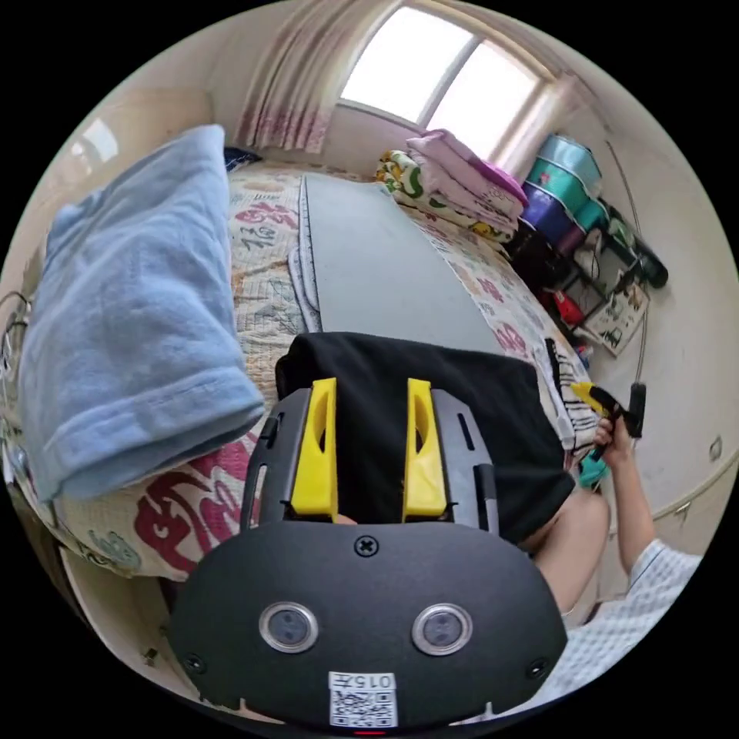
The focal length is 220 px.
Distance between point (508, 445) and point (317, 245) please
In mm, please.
582

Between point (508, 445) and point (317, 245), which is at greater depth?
point (317, 245)

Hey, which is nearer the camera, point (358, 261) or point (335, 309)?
point (335, 309)

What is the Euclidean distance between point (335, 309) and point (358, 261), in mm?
187

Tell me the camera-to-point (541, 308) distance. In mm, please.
1024

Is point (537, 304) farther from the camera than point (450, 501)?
Yes

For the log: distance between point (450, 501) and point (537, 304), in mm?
1445

